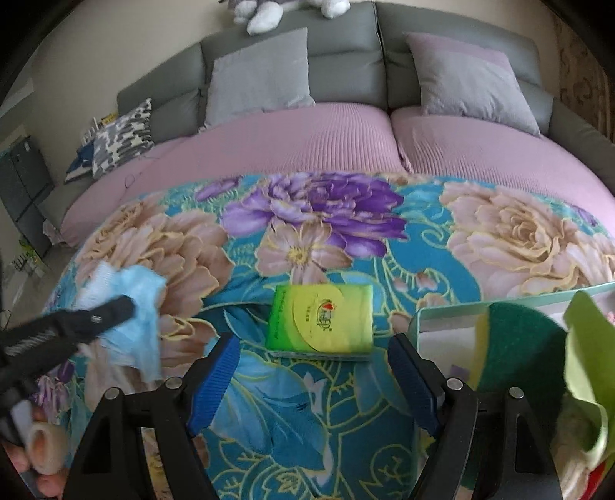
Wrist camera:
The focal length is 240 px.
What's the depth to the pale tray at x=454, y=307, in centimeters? In this image, the depth of the pale tray at x=454, y=307 is roughly 11.6 cm.
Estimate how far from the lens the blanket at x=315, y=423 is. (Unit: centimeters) Seen from the camera, the blanket at x=315, y=423 lies at a depth of 11.7 cm.
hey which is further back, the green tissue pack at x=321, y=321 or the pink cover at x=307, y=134 As for the green tissue pack at x=321, y=321 and the pink cover at x=307, y=134, the farther away is the pink cover.
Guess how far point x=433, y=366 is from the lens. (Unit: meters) The camera is separated from point x=433, y=366 by 0.080 m.
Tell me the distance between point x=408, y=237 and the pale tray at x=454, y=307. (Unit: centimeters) distance from point x=408, y=237 to the pale tray at x=454, y=307 is roughly 9.3 cm
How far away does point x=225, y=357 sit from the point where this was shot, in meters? In camera coordinates, point x=225, y=357 has a depth of 0.096 m.
